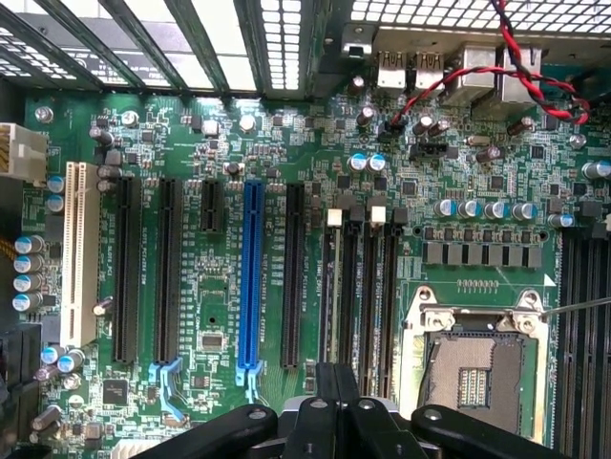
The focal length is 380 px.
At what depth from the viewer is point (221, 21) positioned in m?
0.123

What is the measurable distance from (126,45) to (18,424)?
176 mm

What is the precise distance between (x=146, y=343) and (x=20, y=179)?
0.334ft

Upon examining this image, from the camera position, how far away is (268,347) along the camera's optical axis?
0.191 meters

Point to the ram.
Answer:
(331, 286)

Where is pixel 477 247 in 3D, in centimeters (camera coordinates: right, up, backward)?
(8.6, -0.7, -18.7)

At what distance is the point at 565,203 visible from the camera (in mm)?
194

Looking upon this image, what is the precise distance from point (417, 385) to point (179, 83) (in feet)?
0.622

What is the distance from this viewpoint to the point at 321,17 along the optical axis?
0.118 metres

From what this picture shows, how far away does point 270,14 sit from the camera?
0.115 m

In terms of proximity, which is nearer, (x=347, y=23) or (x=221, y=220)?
(x=347, y=23)

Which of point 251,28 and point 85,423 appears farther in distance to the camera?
point 85,423

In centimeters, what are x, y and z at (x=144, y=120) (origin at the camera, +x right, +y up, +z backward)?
(-8.0, 5.7, -18.7)

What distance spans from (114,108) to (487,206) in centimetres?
19.5

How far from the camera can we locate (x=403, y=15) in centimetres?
14.8

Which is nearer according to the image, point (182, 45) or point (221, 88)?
point (182, 45)

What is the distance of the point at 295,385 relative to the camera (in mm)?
191

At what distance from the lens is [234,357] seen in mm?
190
